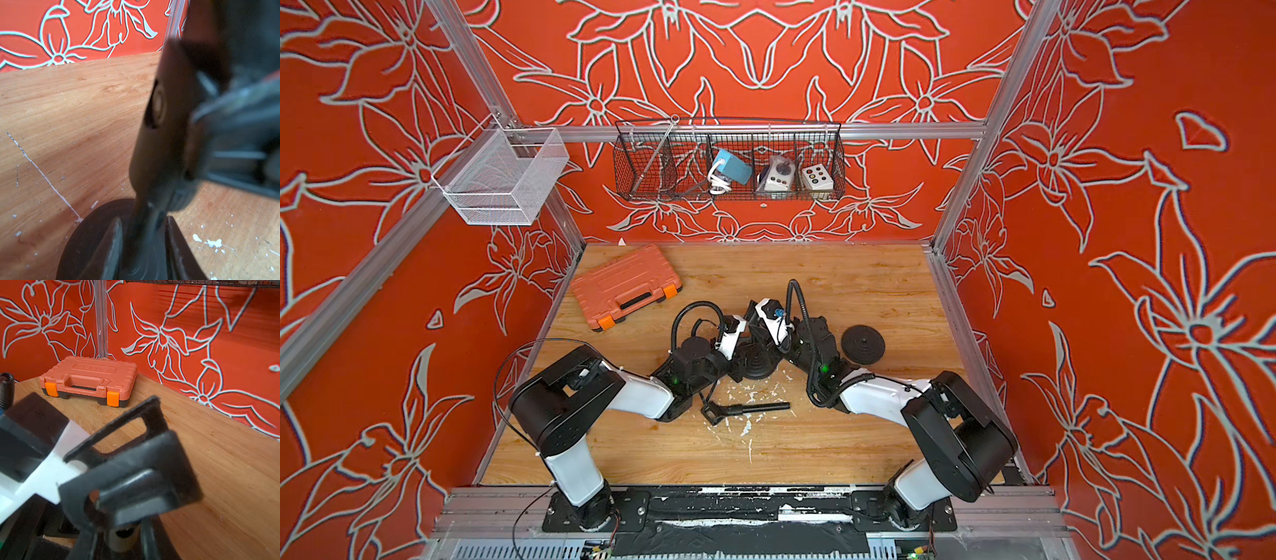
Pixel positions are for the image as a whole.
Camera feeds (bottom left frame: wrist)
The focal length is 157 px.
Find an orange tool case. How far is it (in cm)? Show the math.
Pixel: (88, 382)
Edges: (46, 371), (133, 386)
Span in pixels = √((133 - 46)² + (386 - 371)²) = 88 px
True span ≈ 27.2 cm
Depth = focal length · true span / span in pixels = 157 · 27.2 / 88 = 48.5 cm
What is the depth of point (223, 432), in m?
0.39
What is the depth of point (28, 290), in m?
0.51
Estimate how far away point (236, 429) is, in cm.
40.0
